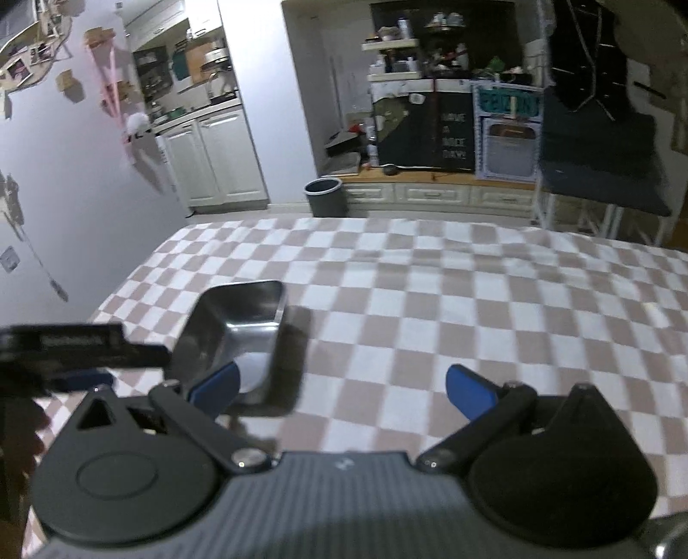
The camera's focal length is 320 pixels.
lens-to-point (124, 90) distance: 703 mm.
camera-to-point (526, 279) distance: 346 mm.
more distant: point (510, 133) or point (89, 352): Point (510, 133).
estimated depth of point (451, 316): 328 mm.
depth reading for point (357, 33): 1661 mm.
